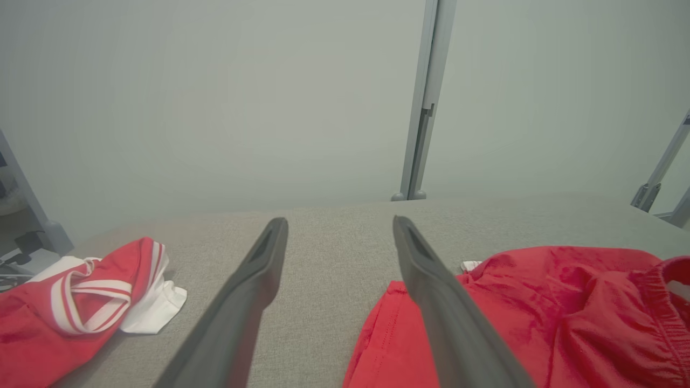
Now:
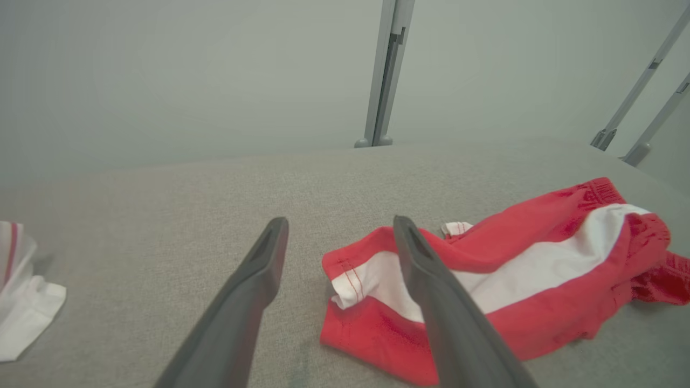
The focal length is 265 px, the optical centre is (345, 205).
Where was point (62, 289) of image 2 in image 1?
[184, 291]
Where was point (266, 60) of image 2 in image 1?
[321, 132]
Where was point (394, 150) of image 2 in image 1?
[426, 203]
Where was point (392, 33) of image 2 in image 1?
[423, 108]
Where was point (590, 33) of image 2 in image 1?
[612, 97]
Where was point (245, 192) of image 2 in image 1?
[305, 233]
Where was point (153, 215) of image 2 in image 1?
[241, 246]
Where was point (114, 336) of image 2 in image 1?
hidden
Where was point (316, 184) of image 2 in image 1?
[359, 228]
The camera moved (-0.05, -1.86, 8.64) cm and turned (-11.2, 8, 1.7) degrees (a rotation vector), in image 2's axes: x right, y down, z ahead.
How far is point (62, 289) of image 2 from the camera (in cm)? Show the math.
Match in image 1: (184, 291)
Lens distortion: too large to triangulate
Depth by eye ~ 19.2 cm
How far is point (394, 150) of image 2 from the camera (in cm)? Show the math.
Match in image 1: (426, 203)
Lens distortion: small
With the camera's turn undone = (426, 203) rotated by (11.2, -8, -1.7) degrees = (387, 149)
Parallax in x = 387 - 394 = -7 px, too small to triangulate
Depth by eye ~ 42.5 cm
